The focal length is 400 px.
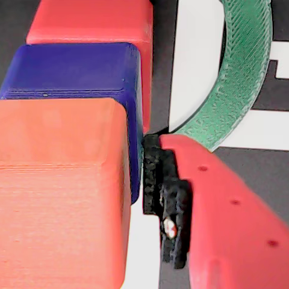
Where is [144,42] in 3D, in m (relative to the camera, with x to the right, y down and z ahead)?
(0.000, -0.036, 0.140)

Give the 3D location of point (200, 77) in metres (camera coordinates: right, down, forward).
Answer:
(0.026, -0.031, 0.179)

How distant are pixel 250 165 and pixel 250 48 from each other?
58 mm

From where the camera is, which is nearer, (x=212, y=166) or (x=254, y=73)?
(x=212, y=166)

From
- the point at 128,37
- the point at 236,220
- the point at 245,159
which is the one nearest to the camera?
the point at 236,220

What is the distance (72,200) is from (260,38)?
0.12 m

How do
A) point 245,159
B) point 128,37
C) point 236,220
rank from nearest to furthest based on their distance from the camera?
point 236,220 → point 128,37 → point 245,159

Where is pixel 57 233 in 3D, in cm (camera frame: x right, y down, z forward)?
(-2.3, 2.3, 10.2)

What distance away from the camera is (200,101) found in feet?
0.60

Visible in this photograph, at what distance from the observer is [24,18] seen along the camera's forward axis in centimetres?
17.4

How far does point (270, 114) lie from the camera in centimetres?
18.6

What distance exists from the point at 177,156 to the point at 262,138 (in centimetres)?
9.0

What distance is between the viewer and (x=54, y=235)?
0.336 feet

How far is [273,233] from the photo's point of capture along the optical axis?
0.267ft

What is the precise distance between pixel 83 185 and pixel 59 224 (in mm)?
13

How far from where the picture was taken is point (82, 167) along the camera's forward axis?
0.10 metres

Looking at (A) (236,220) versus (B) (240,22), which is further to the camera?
(B) (240,22)

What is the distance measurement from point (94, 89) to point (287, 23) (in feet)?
0.33

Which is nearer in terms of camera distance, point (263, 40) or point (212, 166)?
point (212, 166)

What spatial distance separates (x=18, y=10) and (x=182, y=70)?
0.259 feet

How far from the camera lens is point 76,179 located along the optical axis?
0.10 meters

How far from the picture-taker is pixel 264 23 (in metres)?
0.17

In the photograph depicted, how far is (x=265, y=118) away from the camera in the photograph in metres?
0.19
